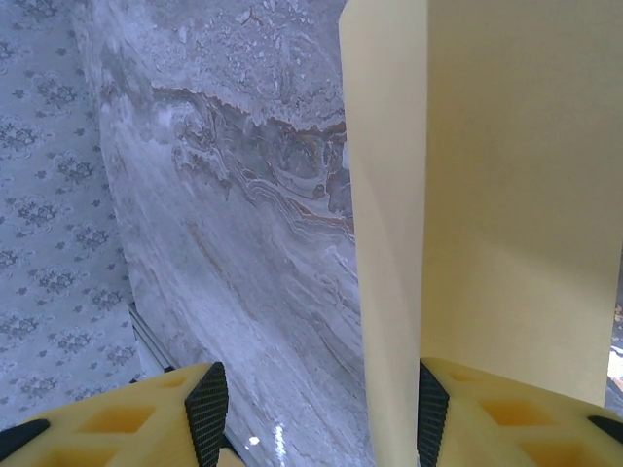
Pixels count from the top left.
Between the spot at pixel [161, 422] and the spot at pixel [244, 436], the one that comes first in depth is the spot at pixel [161, 422].
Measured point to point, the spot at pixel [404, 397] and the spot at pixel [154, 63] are 310mm apart.
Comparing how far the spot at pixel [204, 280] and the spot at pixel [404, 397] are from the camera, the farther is the spot at pixel [204, 280].
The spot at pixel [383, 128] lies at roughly 143mm from the camera.
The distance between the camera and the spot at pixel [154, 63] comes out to 312mm.
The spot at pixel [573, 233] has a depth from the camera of 103mm.
